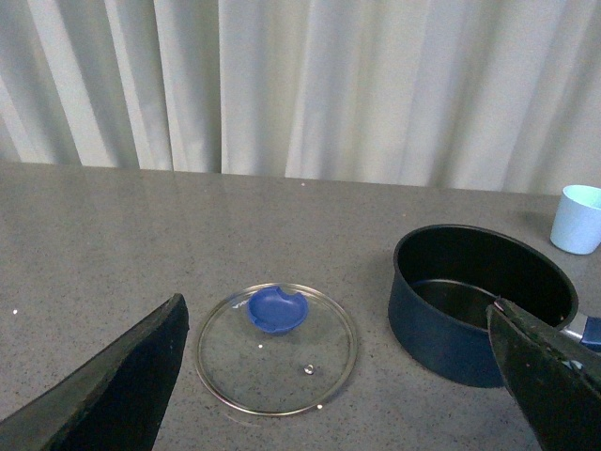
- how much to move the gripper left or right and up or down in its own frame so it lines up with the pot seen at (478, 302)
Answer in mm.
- The gripper should go 207 millimetres to the right and 229 millimetres down.
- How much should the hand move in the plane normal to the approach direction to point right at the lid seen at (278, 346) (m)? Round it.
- The sideways and vertical offset from the gripper's axis to the lid seen at (278, 346) is 0.03 metres to the left and 0.23 metres down.
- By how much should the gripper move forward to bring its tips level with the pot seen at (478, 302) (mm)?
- Around 268 millimetres to go.
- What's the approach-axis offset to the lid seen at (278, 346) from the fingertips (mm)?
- Roughly 200 millimetres ahead of the tips.
